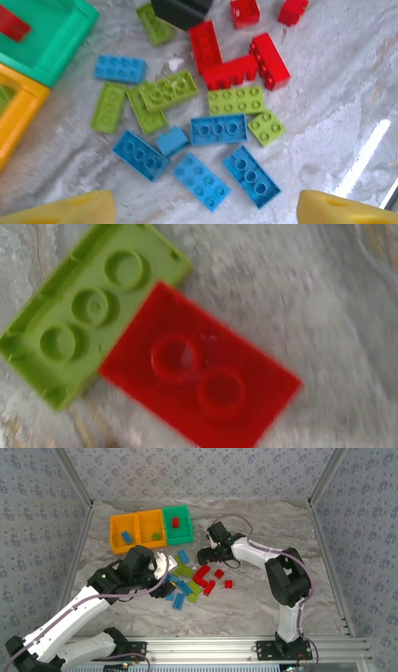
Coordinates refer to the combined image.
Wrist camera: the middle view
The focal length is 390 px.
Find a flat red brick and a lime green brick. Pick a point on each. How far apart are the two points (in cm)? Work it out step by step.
Flat red brick: at (200, 375), depth ≈ 10.8 cm
Lime green brick: at (91, 315), depth ≈ 12.6 cm
Gap across the image ≈ 3.8 cm
Depth gap = 12.6 − 10.8 = 1.8 cm
Straight-line distance = √(gap across the image² + depth gap²) = √(3.8² + 1.8²) = 4.2 cm
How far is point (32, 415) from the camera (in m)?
0.14
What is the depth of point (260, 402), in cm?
10.4
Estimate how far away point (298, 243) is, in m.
0.12
